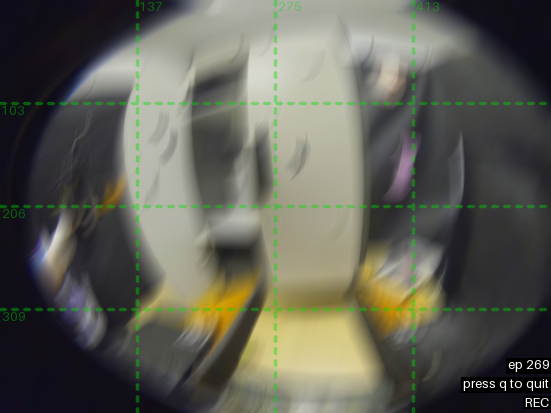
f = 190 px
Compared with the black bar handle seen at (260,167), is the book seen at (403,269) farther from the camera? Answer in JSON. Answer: {"estimate": true}
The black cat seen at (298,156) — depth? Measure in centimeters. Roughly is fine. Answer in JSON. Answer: {"estimate_cm": 36}
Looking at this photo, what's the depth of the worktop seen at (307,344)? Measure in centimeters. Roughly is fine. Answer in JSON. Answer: {"estimate_cm": 37}
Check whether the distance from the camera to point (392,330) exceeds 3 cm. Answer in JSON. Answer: {"estimate": true}
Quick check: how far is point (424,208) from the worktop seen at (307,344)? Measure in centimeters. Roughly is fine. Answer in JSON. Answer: {"estimate_cm": 92}
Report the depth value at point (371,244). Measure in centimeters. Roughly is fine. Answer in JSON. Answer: {"estimate_cm": 92}
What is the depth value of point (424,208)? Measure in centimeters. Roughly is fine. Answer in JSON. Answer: {"estimate_cm": 75}
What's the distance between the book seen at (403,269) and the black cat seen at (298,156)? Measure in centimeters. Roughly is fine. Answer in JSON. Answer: {"estimate_cm": 54}
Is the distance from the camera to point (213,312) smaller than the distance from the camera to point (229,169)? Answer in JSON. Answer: {"estimate": true}
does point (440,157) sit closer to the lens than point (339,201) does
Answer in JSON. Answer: {"estimate": false}
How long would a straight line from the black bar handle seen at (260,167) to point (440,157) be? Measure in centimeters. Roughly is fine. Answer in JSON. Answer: {"estimate_cm": 93}
